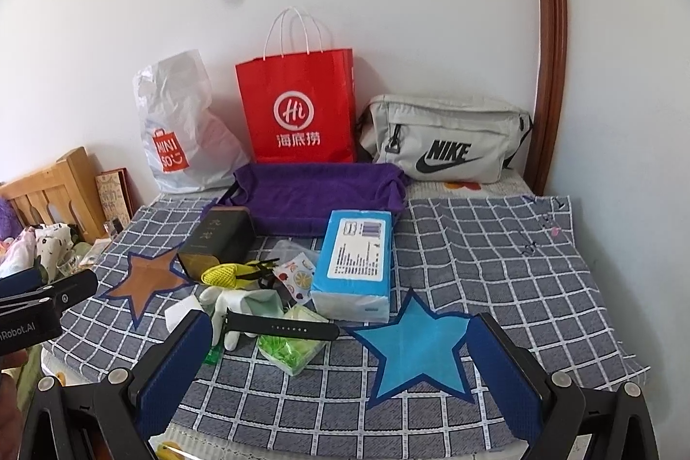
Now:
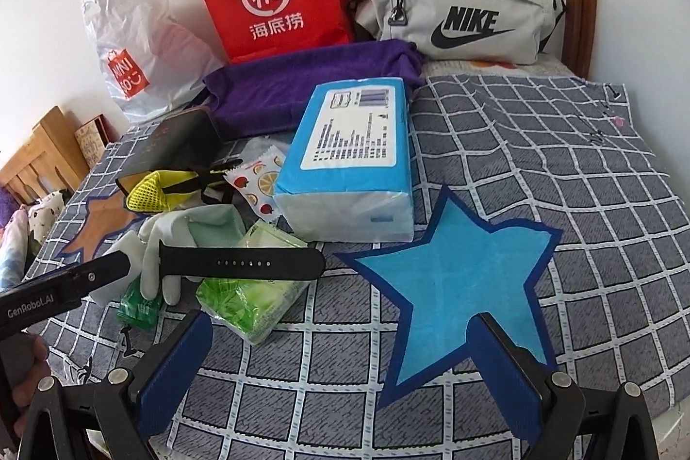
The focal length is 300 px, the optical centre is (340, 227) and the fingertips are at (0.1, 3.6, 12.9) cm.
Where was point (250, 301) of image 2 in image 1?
[294, 350]
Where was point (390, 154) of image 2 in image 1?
[379, 273]
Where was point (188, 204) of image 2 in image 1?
[249, 287]
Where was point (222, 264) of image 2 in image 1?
[275, 328]
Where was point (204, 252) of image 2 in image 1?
[262, 319]
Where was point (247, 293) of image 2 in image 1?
[292, 346]
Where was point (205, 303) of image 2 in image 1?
[263, 350]
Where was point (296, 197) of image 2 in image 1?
[324, 293]
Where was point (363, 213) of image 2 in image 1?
[361, 305]
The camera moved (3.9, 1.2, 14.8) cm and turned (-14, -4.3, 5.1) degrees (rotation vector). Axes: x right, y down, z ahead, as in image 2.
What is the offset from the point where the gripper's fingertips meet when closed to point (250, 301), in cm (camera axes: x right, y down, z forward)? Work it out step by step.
Match in image 1: (294, 350)
Lens distortion: small
Corrected for the turn = (294, 350) rotated by (14, 4.3, -5.1) degrees = (326, 273)
Shift in x = 326 - 250 = 76 px
Pixels from centre = 326 - 340 = -14 px
Depth = (focal length * move right - pixels from centre * move ahead) / shift = (300 * 3.9 - (-14) * 14.8) / 76 = (1170 - (-207.2)) / 76 = 1377.2 / 76 = 18.1 cm
Right of the camera ~ -5.8 cm
Down from the camera ~ 4.7 cm
From the fingertips = (right, down, depth) - fingertips = (-5.8, 4.7, 18.1) - (0.1, 3.6, 12.9) = (-5.9, 1.1, 5.2) cm
Between the fingers? no
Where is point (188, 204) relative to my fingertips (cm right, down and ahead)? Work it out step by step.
Match in image 1: (249, 287)
Lens distortion: too large to triangulate
Depth by eye ~ 21.1 cm
Right of the camera ~ -11.8 cm
Down from the camera ~ -1.8 cm
From the fingertips = (right, down, depth) - fingertips = (-11.8, -1.8, 21.1) - (0.1, 3.6, 12.9) = (-11.9, -5.4, 8.2) cm
Between the fingers? no
